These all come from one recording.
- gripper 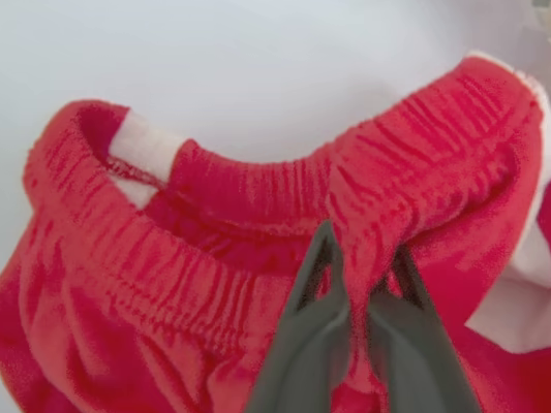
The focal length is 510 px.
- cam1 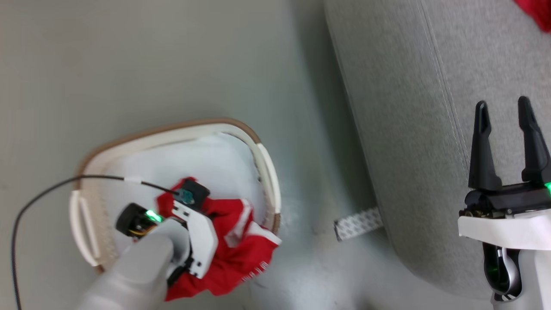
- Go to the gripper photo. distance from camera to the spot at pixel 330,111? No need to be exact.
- 7 in
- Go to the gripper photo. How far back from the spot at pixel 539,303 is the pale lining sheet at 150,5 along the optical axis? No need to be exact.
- 1 in
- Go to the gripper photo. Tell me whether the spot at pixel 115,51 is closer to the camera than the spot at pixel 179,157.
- no
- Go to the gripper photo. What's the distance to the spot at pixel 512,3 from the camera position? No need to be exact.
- 6 in
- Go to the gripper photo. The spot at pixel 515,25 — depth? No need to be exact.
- 6 in
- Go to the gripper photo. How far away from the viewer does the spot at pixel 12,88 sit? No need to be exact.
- 7 in
